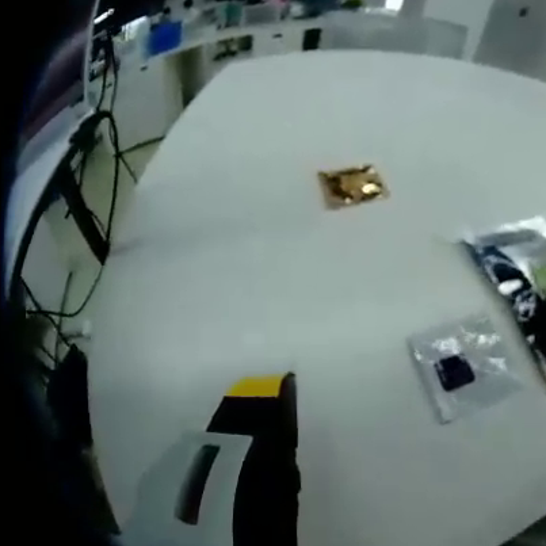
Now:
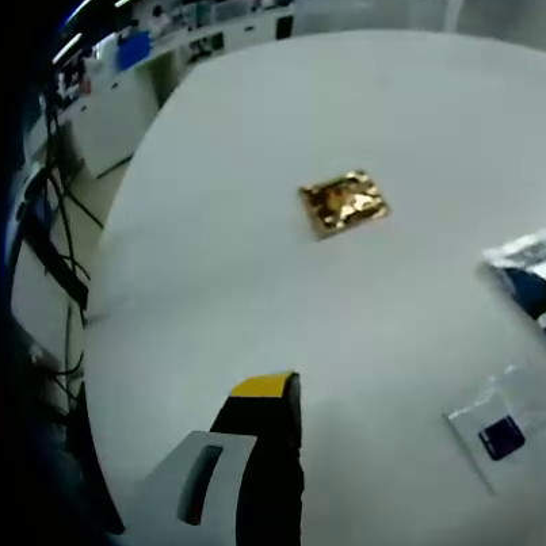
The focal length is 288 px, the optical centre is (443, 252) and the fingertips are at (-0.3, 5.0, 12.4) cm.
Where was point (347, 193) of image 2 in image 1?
[356, 179]
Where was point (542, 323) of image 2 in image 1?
[503, 289]
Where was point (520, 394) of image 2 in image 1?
[475, 341]
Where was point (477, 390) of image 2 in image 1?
[437, 331]
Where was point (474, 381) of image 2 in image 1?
[436, 324]
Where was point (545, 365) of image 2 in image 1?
[501, 322]
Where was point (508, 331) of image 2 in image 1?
[472, 292]
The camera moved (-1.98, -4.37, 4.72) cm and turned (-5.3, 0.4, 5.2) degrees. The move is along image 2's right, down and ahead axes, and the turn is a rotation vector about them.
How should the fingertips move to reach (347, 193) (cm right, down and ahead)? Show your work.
Same point in image 1: (356, 179)
Lens distortion: small
Without the rotation = (356, 179) rotated by (5.3, -0.4, -5.2) degrees = (344, 158)
Shift in y = 158 - 193 = -35 px
Pixels from centre = 158 - 252 = -94 px
Depth = (focal length · move down - pixels from centre · move ahead) / shift = (288 · (-4.37) - (-94) · 4.72) / (-35) = (-1258.56 - (-443.68)) / (-35) = -814.88 / (-35) = 23.3 cm
Right of the camera ≈ -8.3 cm
Down from the camera ≈ -5.0 cm
From the fingertips = (right, down, depth) - fingertips = (-8.3, -5.0, 23.3) - (-0.3, 5.0, 12.4) = (-8.0, -10.0, 10.9) cm
Between the fingers? no
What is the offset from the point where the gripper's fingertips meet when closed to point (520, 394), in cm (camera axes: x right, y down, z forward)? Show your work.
Same point in image 1: (475, 341)
Lens distortion: too large to triangulate
Depth by eye ≈ 15.3 cm
Right of the camera ≈ 4.6 cm
Down from the camera ≈ 8.5 cm
From the fingertips = (right, down, depth) - fingertips = (4.6, 8.5, 15.3) - (-0.3, 5.0, 12.4) = (4.9, 3.5, 2.9) cm
Between the fingers? no
